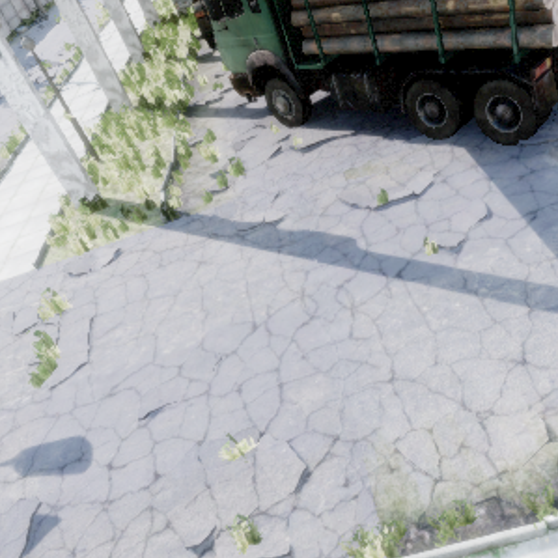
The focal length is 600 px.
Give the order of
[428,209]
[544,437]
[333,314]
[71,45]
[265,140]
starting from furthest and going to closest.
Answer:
[71,45]
[265,140]
[428,209]
[333,314]
[544,437]

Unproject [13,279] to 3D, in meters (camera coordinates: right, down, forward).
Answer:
(-5.62, 0.06, 13.63)

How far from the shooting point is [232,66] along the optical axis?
15.3 m

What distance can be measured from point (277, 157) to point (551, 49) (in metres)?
6.37

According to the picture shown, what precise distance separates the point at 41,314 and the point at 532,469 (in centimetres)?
915

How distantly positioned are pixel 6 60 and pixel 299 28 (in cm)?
623

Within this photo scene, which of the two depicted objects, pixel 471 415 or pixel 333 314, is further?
pixel 333 314

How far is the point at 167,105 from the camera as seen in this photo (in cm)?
2045

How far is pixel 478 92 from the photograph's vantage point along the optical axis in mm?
10744

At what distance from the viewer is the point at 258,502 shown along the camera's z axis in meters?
6.60

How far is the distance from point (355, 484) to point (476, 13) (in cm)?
771

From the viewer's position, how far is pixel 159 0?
36510 millimetres

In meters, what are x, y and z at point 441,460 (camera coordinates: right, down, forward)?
(1.77, 1.96, 6.16)

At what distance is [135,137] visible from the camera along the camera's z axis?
1871cm

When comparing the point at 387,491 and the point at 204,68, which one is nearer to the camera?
the point at 387,491

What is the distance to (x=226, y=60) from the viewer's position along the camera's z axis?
1531cm

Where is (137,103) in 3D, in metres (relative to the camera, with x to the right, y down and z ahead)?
(-4.75, -5.98, 21.82)

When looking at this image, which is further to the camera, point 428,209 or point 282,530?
point 428,209

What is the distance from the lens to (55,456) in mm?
8480

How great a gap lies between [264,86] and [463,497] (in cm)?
1204

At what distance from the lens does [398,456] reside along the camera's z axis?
6.40 m

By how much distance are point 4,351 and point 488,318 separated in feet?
27.9

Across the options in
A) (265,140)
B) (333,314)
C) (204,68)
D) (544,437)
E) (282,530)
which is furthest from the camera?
(204,68)
